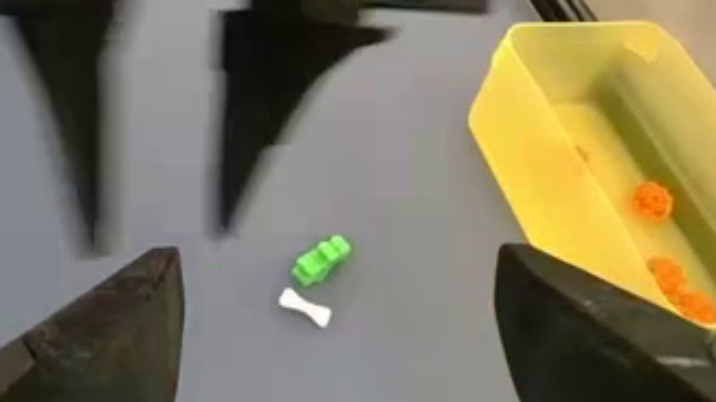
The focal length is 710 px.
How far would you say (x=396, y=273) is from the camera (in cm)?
37.3

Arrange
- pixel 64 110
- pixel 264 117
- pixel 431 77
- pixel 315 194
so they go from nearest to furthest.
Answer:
pixel 64 110 < pixel 264 117 < pixel 315 194 < pixel 431 77

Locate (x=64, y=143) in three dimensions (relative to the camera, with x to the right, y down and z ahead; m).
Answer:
(-0.076, -0.015, 0.176)

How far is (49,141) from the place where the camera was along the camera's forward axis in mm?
340

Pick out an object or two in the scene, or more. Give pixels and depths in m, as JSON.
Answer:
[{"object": "white bone", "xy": [304, 306], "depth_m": 0.337}]

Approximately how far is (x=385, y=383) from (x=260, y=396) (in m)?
0.061

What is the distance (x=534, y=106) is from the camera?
15.34 inches

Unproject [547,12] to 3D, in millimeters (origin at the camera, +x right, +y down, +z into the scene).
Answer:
(138, -140, 540)

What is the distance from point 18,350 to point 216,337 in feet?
0.832

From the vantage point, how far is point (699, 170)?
44.9cm

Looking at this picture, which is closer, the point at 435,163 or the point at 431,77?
the point at 435,163

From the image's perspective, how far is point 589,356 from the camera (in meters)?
0.084

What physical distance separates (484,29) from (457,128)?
10.6 cm

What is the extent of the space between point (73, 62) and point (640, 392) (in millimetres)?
139

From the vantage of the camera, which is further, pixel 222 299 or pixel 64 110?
pixel 222 299

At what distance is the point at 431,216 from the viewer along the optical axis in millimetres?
403

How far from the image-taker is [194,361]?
30.8 cm

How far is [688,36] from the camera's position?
7.474ft
